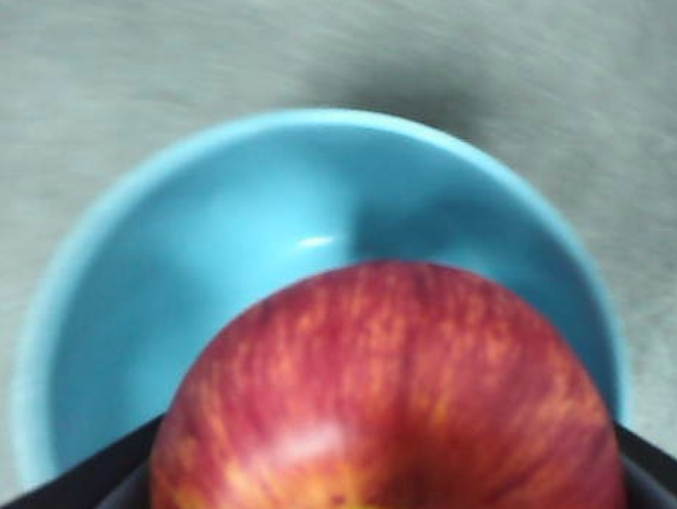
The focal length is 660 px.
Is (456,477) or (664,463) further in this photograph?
(664,463)

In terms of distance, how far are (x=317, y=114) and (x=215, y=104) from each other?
0.063m

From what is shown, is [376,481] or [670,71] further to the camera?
[670,71]

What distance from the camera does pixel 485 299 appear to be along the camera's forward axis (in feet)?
0.291

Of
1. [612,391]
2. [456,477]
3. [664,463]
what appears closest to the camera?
[456,477]

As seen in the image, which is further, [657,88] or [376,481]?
[657,88]

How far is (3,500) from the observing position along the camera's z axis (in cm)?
20.6

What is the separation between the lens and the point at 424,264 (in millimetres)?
95

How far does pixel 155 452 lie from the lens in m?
0.094

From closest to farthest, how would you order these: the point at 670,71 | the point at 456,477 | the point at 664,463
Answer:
the point at 456,477 → the point at 664,463 → the point at 670,71

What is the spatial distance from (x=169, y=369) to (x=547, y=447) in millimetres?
109

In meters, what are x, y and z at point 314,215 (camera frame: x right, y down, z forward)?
(-0.006, -0.010, 0.168)

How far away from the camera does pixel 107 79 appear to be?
0.194 meters

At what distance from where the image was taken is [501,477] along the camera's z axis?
0.254ft

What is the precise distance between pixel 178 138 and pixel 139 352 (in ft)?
0.215

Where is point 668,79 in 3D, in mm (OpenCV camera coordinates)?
(90, -48, 179)

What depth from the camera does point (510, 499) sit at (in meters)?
0.077

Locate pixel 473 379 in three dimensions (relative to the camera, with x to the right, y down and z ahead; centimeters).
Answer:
(1.6, 1.5, 8.0)

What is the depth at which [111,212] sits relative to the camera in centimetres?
13.6

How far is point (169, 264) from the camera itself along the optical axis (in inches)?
6.13

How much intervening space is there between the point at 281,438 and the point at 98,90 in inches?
5.75

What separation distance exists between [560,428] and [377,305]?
0.090ft
